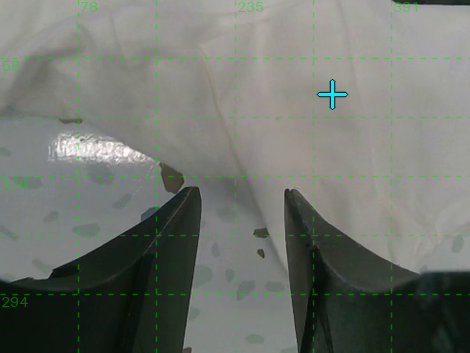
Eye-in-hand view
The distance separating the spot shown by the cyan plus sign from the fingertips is 8.0 centimeters.
